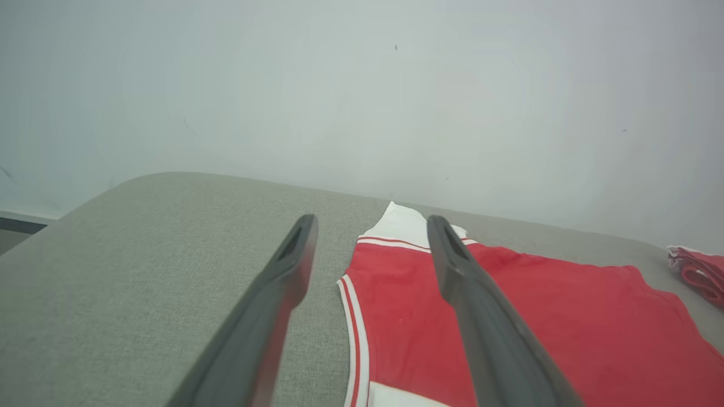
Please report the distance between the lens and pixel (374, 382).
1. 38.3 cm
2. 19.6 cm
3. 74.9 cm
2
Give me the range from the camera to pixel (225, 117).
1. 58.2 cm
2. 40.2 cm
1
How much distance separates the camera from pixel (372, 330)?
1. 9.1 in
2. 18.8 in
1
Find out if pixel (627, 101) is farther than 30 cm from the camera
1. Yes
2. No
1
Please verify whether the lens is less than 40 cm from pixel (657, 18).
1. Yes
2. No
2
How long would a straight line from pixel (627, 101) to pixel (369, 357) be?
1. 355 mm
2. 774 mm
2
